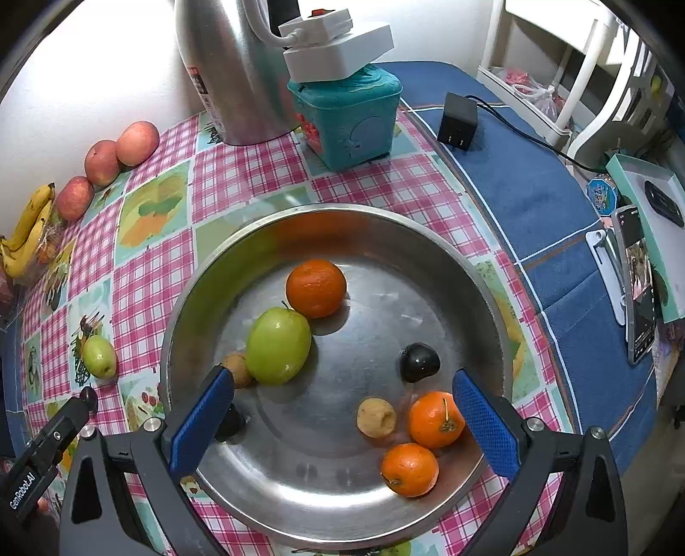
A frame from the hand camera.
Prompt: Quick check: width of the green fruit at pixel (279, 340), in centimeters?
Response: 3.8 cm.

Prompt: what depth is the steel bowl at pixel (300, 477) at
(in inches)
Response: 6.0 in.

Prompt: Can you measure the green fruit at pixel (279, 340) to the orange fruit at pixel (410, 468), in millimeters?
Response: 108 mm.

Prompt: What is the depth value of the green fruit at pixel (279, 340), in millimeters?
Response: 147 mm.

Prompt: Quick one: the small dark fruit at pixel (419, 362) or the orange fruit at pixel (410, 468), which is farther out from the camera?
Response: The small dark fruit.

